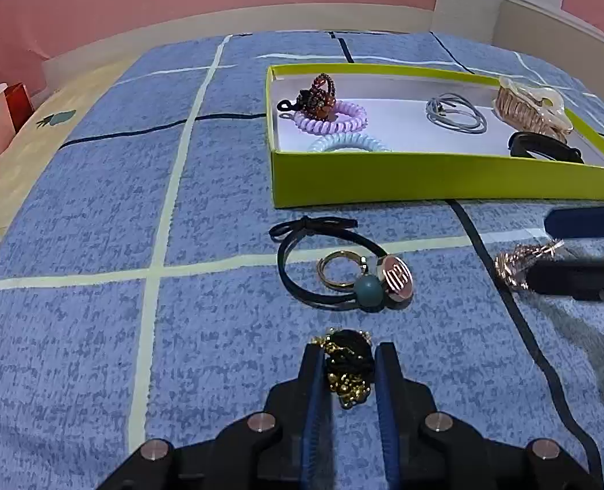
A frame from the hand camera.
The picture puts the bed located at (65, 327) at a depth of 0.14 metres.
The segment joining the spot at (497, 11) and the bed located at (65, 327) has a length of 1.73 metres.
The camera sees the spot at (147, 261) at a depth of 0.16 metres.
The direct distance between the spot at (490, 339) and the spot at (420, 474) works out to 0.09 metres.
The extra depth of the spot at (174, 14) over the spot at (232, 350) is 1.00 metres.
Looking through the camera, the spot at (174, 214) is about 0.19 metres away.
